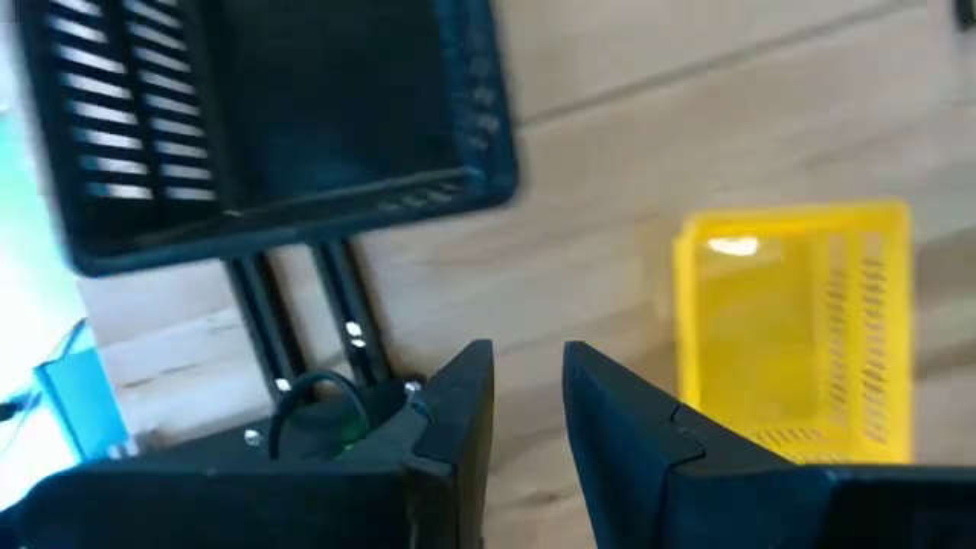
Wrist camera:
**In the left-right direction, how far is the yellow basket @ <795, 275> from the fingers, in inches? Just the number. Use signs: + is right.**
+7.1

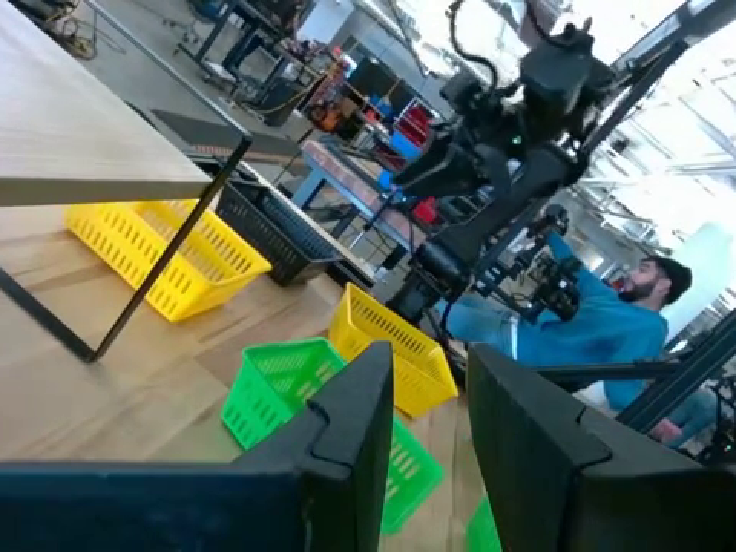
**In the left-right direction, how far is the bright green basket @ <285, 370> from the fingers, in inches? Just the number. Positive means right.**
-3.9

